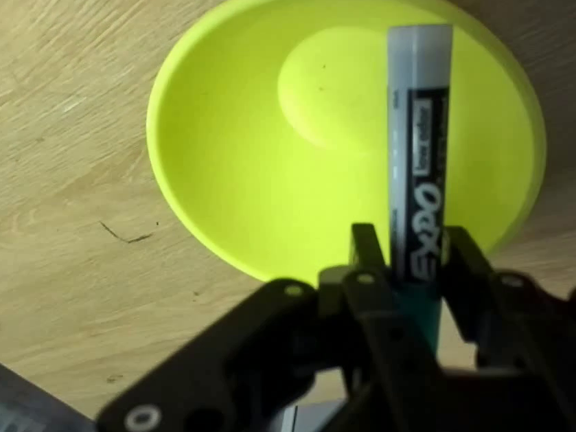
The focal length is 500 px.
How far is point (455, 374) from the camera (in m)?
0.095
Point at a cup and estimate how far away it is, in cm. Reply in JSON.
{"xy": [222, 169], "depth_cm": 27.1}
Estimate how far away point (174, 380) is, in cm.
9.0
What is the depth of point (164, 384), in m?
0.089
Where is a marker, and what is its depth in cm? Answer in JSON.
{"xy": [420, 142], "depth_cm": 13.8}
